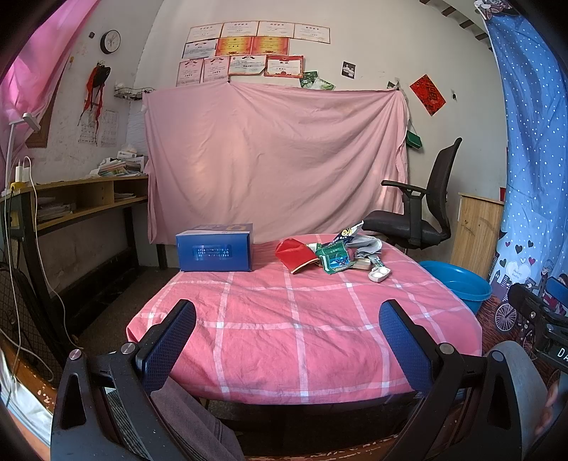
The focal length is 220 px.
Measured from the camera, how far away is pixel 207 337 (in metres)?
0.249

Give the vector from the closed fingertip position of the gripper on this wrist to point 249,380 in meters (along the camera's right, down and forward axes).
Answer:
(-0.041, 0.132, 0.086)

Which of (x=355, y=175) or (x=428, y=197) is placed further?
(x=355, y=175)

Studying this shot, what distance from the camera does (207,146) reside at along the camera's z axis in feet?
4.188

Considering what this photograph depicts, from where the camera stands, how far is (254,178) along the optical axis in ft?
4.495

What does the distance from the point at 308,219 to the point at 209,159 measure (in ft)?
2.548

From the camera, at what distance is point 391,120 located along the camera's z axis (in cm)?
129.4

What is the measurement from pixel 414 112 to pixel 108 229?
98.76 inches

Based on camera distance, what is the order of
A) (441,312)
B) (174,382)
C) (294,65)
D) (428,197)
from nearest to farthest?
(174,382) → (441,312) → (428,197) → (294,65)

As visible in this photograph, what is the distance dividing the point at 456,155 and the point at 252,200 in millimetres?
1876

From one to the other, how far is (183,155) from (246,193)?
0.512 metres

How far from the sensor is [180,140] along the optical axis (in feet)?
4.034

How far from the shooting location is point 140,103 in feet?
3.705

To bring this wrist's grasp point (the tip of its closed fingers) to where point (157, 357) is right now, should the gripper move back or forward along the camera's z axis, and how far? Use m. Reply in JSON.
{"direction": "back", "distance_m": 0.066}

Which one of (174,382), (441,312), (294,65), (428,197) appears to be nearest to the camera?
(174,382)

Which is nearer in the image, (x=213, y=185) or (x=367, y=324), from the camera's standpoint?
(x=367, y=324)

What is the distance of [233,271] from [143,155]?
1370mm

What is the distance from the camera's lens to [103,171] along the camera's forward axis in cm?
94.6

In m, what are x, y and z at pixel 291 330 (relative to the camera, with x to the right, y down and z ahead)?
(0.009, 0.117, 0.265)

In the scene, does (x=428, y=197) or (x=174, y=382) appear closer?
(x=174, y=382)

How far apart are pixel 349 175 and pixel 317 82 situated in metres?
0.730

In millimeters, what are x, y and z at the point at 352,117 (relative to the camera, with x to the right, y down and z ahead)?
(476, -857, 1304)

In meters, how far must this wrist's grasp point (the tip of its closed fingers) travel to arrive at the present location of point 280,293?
0.224

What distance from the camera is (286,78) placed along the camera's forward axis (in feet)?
4.013

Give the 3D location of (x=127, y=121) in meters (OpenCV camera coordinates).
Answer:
(-1.205, -0.904, 1.154)

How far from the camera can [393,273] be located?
0.411m

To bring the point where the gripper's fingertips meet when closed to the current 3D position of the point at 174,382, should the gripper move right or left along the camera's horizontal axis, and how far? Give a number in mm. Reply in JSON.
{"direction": "left", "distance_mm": 139}
